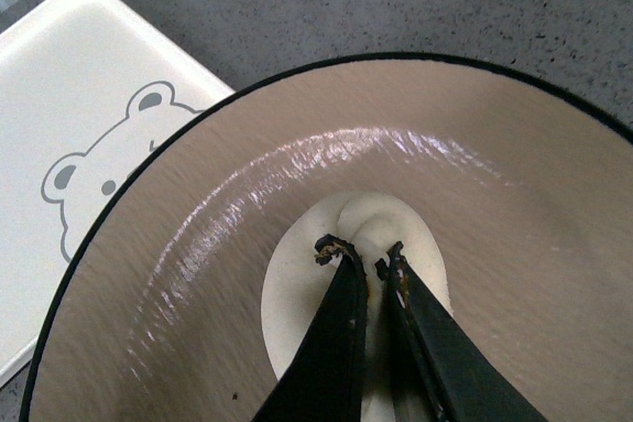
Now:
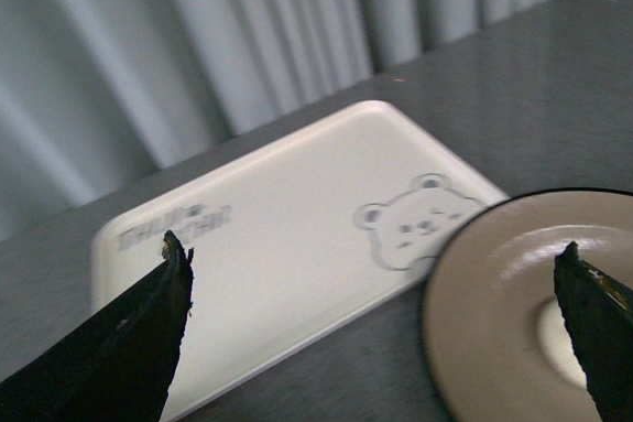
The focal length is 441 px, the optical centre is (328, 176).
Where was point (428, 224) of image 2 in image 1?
hidden
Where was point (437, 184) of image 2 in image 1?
[160, 99]
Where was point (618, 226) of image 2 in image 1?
[374, 118]
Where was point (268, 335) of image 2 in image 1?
out of view
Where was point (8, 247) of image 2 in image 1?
out of view
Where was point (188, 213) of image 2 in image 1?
out of view
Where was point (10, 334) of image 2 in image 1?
out of view
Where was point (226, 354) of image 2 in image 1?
out of view
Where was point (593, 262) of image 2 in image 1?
[347, 192]
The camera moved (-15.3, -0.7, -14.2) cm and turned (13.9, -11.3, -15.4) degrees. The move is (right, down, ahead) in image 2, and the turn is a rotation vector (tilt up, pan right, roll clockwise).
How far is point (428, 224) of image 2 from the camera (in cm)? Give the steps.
Same point in image 1: hidden, so can't triangulate
Depth ≈ 40.7 cm
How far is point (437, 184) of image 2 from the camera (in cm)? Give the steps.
Same point in image 1: (160, 99)
Lens distortion: small
Corrected for the turn = (160, 99) rotated by (-13.9, 11.3, 15.4) degrees = (266, 179)
Shift in x = 266 - 437 = -171 px
Pixels from centre = 266 - 328 = -62 px
Depth = (focal length * move right - pixels from centre * move ahead) / shift = (441 * (-15.3) - (-62) * (-14.2)) / (-171) = (-6747.3 - 880.4) / (-171) = -7627.7 / (-171) = 44.6 cm
